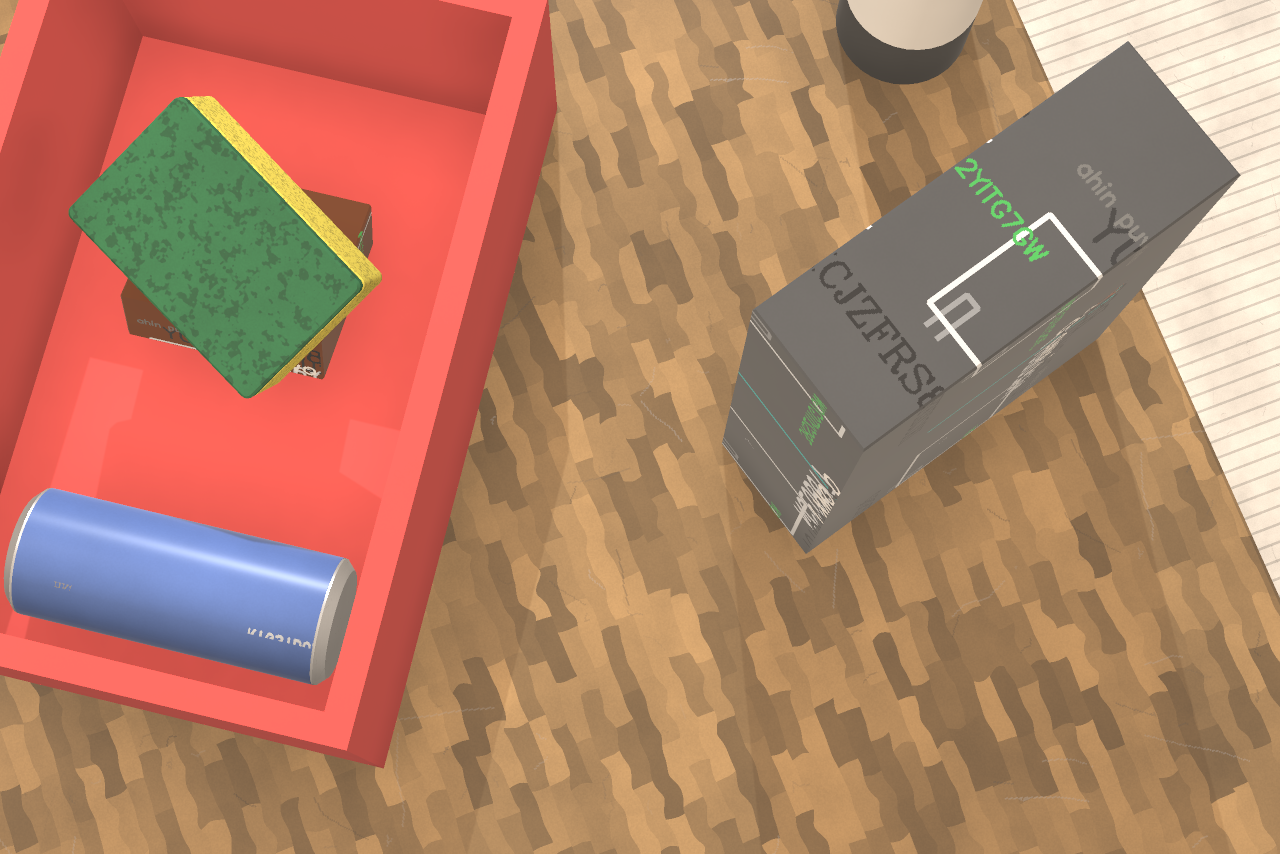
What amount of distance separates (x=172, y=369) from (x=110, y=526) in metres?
0.092

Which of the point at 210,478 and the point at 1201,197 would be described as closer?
the point at 1201,197

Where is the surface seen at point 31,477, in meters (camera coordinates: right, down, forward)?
(-0.260, 0.022, 0.888)

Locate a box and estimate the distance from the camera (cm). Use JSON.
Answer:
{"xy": [966, 294], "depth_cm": 68.8}

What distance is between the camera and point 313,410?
896 millimetres

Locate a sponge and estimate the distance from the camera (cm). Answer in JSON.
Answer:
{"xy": [224, 244], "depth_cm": 80.8}

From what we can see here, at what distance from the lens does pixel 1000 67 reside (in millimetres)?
935

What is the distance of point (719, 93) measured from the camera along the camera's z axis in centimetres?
93.2

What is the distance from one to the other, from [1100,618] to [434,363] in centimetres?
31.0

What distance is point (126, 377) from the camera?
2.946 feet

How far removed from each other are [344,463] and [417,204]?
120mm

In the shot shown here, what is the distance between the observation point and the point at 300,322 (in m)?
0.810

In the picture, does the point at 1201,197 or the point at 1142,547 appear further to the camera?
the point at 1142,547

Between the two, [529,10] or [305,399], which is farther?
[305,399]

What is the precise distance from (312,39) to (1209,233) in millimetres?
1131

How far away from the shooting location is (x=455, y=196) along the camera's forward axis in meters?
0.917

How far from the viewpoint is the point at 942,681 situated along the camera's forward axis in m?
0.876

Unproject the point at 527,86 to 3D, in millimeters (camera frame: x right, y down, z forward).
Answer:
(-44, -133, 814)

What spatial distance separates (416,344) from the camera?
2.960 ft
